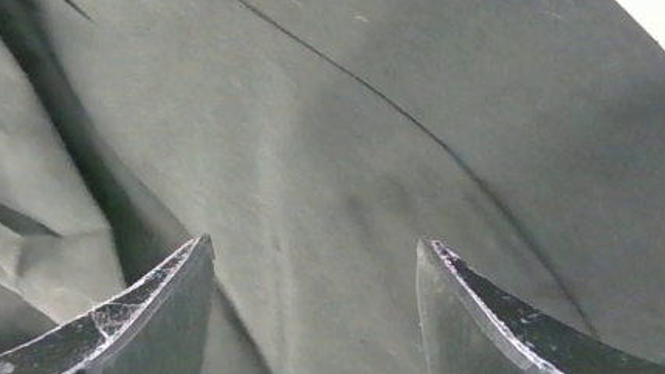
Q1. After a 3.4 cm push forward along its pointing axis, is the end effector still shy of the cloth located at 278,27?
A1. yes

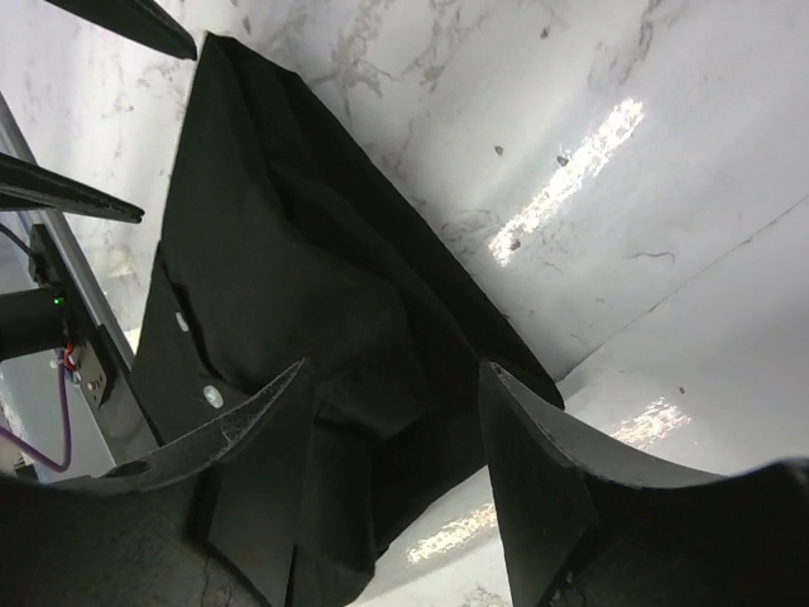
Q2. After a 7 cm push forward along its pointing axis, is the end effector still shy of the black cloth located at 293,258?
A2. no

